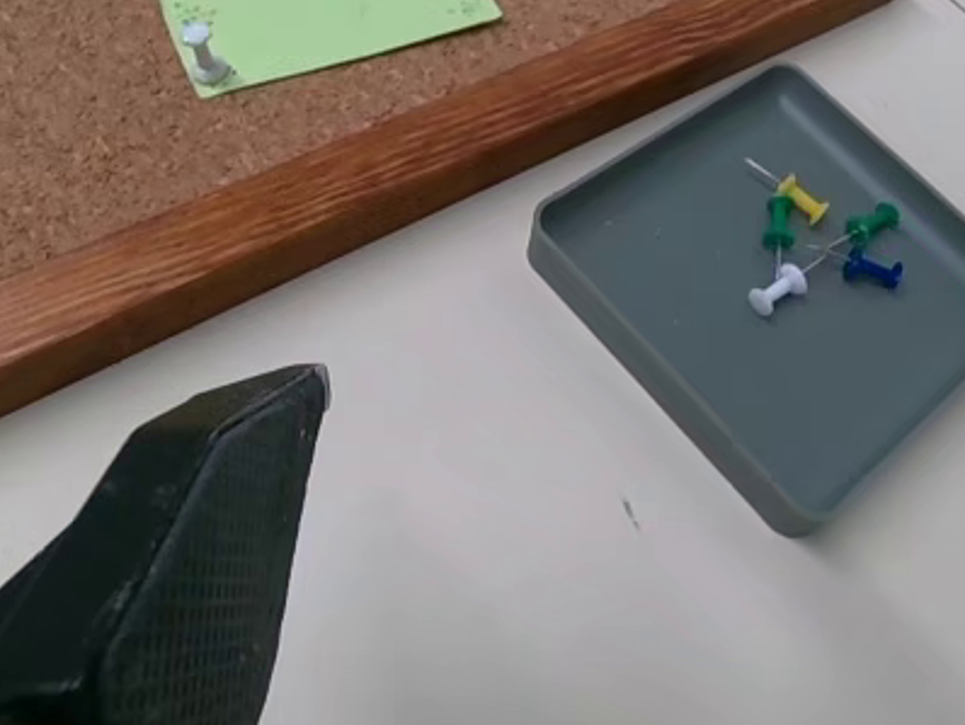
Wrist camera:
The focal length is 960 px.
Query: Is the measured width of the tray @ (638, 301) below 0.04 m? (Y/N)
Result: N.
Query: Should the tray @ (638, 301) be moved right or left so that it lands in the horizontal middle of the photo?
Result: Left.
